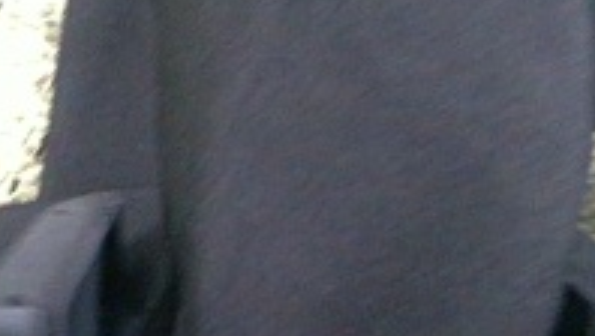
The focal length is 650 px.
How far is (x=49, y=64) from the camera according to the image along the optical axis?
15.2cm

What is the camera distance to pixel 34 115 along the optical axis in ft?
0.50

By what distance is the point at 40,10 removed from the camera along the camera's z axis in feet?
0.50

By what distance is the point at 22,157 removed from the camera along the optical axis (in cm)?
15.1
